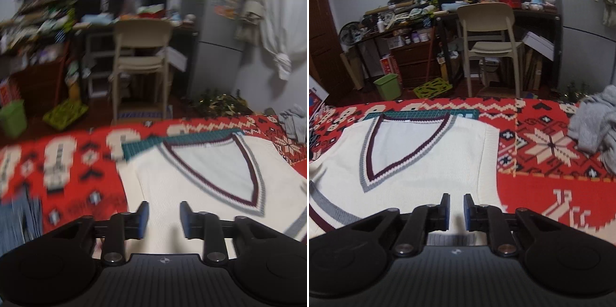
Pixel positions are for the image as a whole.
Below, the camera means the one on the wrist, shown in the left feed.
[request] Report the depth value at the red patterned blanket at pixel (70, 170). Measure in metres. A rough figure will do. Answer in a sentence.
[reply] In this image, the depth of the red patterned blanket at pixel (70, 170) is roughly 0.27 m.
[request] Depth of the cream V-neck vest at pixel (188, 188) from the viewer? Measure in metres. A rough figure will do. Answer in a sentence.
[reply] The distance between the lens and the cream V-neck vest at pixel (188, 188) is 0.25 m.
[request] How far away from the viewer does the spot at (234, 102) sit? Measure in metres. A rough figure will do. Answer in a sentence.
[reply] The camera's distance to the spot at (234, 102) comes out to 1.50 m.
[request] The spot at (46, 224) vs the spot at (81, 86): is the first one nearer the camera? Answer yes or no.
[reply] Yes
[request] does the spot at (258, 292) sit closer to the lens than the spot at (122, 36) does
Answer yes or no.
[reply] Yes
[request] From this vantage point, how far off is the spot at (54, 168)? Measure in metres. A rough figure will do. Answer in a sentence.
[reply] From the lens, the spot at (54, 168) is about 0.27 m away.
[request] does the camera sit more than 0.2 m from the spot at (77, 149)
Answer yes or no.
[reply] Yes
